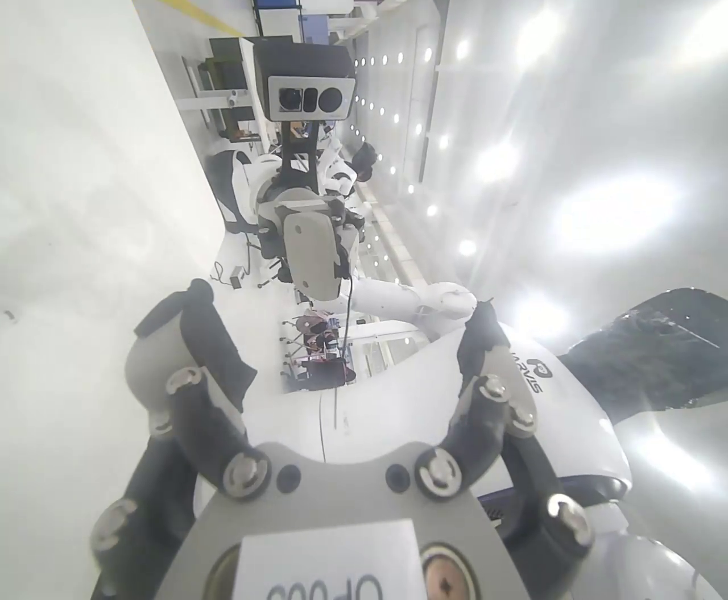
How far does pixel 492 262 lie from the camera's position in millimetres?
4432

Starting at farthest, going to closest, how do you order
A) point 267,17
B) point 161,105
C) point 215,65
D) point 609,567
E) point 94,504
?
point 267,17 → point 215,65 → point 161,105 → point 609,567 → point 94,504

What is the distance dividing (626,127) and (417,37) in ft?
14.551

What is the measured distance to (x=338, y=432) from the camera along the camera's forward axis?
0.392 m

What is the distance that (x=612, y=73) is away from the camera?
8.343 ft

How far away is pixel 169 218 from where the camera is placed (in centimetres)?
44.8

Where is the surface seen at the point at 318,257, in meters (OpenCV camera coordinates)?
(-0.020, -0.026, 0.160)

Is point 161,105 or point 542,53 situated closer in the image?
point 161,105

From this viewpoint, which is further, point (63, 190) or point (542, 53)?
point (542, 53)

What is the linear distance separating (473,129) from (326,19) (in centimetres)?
346.2

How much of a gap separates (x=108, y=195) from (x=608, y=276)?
417.8cm

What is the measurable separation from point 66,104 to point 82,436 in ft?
1.175

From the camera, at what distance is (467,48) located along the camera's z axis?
13.216 ft

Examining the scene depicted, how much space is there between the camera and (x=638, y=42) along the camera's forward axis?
2.336 meters

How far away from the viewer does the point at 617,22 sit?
244.0 centimetres

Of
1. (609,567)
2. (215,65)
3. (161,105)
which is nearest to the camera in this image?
(609,567)

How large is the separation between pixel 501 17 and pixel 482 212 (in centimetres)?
252.8

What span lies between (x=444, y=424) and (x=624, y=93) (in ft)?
13.071

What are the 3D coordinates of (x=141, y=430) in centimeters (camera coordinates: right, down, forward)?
(-26.5, 16.9, 32.2)

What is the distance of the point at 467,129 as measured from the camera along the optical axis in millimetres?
4363

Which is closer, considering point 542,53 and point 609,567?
point 609,567

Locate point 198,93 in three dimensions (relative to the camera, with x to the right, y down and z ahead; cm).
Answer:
(-125.6, -169.7, 210.3)

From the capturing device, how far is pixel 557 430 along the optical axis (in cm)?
32.9
